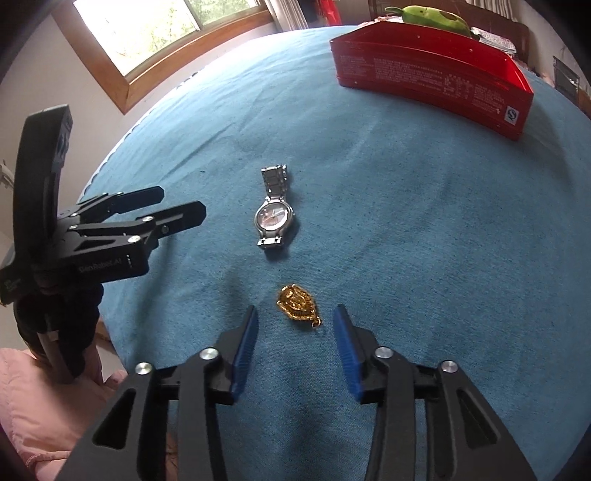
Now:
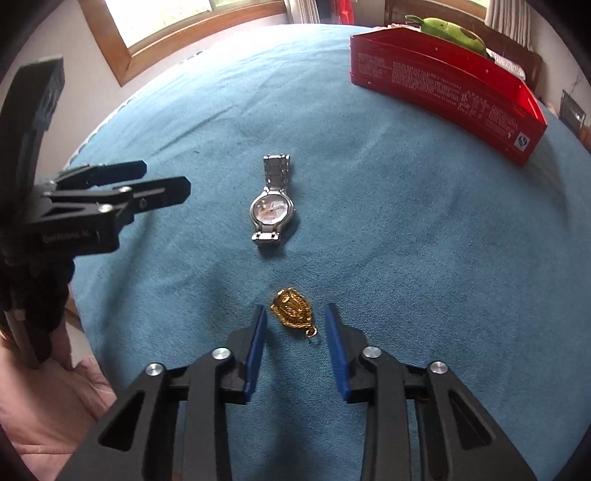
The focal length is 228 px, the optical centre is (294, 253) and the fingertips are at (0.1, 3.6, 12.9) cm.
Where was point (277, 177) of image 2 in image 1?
[276, 186]
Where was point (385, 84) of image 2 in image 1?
[370, 82]
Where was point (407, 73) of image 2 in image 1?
[389, 68]
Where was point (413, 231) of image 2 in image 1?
[406, 220]
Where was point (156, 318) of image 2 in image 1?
[178, 324]
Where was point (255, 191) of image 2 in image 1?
[258, 201]
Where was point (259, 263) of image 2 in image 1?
[267, 265]
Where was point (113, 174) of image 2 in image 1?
[132, 201]
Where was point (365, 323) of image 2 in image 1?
[367, 311]
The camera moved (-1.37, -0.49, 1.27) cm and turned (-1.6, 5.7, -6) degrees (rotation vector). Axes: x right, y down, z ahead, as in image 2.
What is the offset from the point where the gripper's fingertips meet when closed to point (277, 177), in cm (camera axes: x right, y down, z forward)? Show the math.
In image 1: (276, 186)
Lens distortion: small
With the camera's turn undone = (276, 186) rotated by (1.6, -5.7, 6) degrees = (260, 175)
Parallax in x = 260 - 277 = -17 px
Pixels from centre = 260 - 294 = -34 px
Depth = (focal length * move right - pixels from centre * move ahead) / parallax = (228 * (-1.37) - (-34) * 1.27) / (-17) = (-312.36 - (-43.18)) / (-17) = -269.18 / (-17) = 15.8 cm
Right of the camera ≈ -1.2 cm
Down from the camera ≈ -5.5 cm
From the fingertips = (right, down, depth) - fingertips = (-1.2, -5.5, 15.8) - (0.1, 3.6, 12.9) = (-1.3, -9.1, 2.9) cm
Would the fingertips close on that exact spot? no
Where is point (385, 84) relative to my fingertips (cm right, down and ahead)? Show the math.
In image 1: (370, 82)
Lens distortion: significant, but it mostly cancels in the depth
With the camera's turn undone = (370, 82) rotated by (1.6, -5.7, 6) degrees = (364, 85)
Parallax in x = 364 - 385 = -21 px
Pixels from centre = 364 - 294 = 70 px
Depth = (focal length * move right - pixels from centre * move ahead) / parallax = (228 * (-1.37) - 70 * 1.27) / (-21) = (-312.36 - 88.9) / (-21) = -401.26 / (-21) = 19.1 cm
Right of the camera ≈ 10.3 cm
Down from the camera ≈ -19.1 cm
From the fingertips = (right, down, depth) - fingertips = (10.3, -19.1, 19.1) - (0.1, 3.6, 12.9) = (10.2, -22.7, 6.2) cm
Would the fingertips close on that exact spot? no
